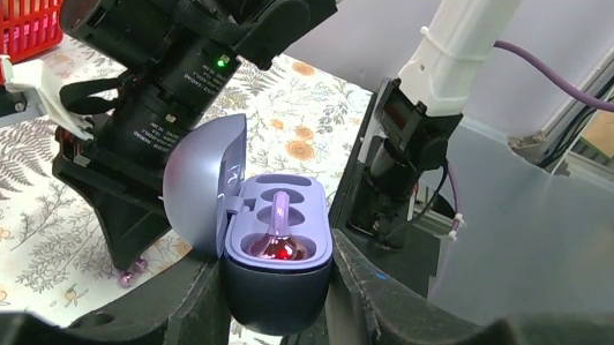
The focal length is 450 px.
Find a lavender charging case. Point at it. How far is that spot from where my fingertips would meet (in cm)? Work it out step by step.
Where the fingertips would meet: at (278, 236), depth ≈ 14.9 cm
Lavender charging case: at (218, 211), depth ≈ 10.5 cm
Forward = object depth − fingertip depth = 10.5 − 14.9 = -4.4 cm
Right of the fingertips ≈ -1.3 cm
Down from the fingertips ≈ -1.1 cm
Straight-line distance = √(forward² + right² + down²) = √((-4.4)² + (-1.3)² + (-1.1)²) = 4.7 cm
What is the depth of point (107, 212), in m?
0.348
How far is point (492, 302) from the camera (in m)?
0.504
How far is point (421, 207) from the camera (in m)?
0.582
